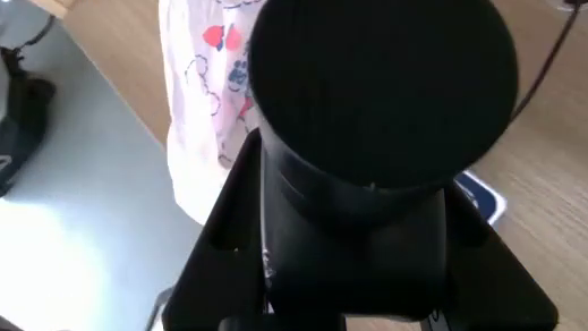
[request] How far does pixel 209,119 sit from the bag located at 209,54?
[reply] 82mm.
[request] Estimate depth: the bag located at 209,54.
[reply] 409mm.
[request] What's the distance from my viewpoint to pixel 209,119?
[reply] 379mm.
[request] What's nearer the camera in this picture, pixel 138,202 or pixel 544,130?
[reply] Pixel 544,130.
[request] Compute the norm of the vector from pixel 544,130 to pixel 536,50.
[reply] 75mm.
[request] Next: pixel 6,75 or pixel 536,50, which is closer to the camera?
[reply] Pixel 536,50.
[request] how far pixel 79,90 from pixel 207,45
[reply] 1432mm.
